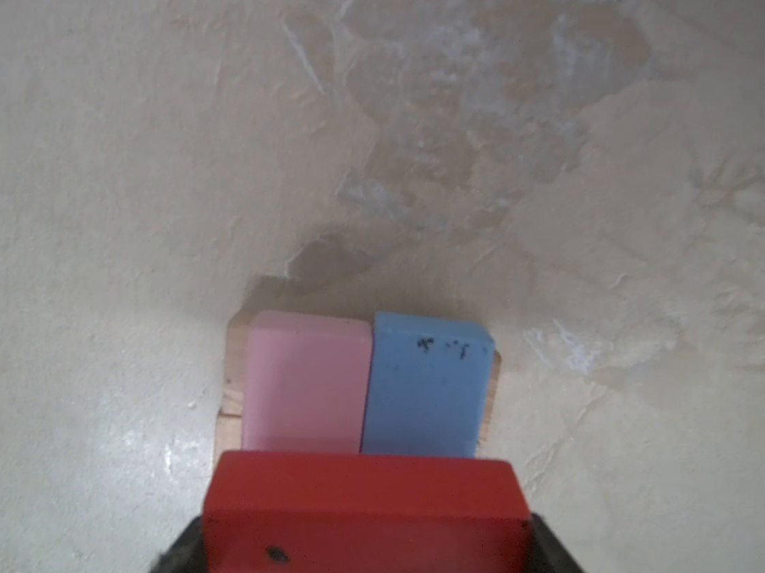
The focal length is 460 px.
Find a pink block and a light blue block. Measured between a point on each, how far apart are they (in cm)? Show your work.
Pink block: at (310, 355), depth ≈ 11.0 cm
Light blue block: at (433, 357), depth ≈ 11.1 cm
Gap in the image plane ≈ 2.9 cm
Depth gap = 11.1 - 11.0 = 0.1 cm
Distance = √(gap in the image plane² + depth gap²) = √(2.9² + 0.1²) = 2.9 cm
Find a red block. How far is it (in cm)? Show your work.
Pixel: (341, 538)
Edge pixels: (204, 535), (526, 545)
Apparent size = √((526 - 204)² + (545 - 535)²) = 322 px
Physical size ≈ 6.0 cm
Distance from the camera = focal length · physical size / apparent size = 460 · 6.0 / 322 = 8.6 cm
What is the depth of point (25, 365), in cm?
13.9
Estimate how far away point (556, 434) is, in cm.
14.8
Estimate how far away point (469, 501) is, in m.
0.088
